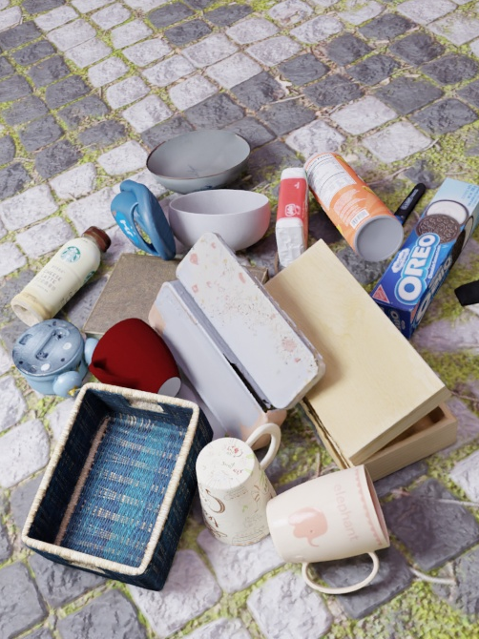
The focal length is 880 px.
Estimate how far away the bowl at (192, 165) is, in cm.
126.2
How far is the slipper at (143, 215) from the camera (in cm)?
116.5
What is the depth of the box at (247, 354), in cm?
96.9
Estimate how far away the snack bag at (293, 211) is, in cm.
114.8
